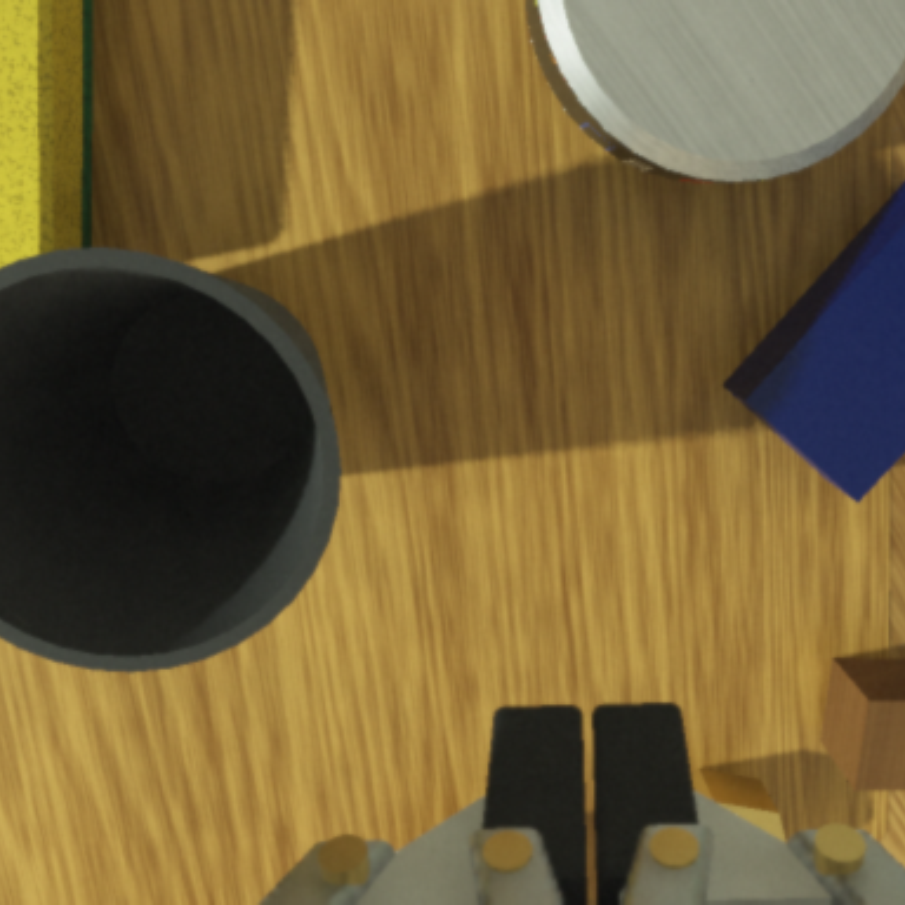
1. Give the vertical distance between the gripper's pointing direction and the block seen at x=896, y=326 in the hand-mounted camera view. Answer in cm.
up: 0.8 cm
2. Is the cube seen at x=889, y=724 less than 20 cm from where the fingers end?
yes
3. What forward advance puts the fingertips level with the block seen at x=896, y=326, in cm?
14.0 cm
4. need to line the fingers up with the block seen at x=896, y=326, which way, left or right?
right
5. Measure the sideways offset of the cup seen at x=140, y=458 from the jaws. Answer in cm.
left: 10.3 cm
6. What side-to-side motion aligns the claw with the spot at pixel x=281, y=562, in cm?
left: 5.5 cm
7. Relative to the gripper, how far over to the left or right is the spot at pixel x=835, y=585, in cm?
right: 7.0 cm
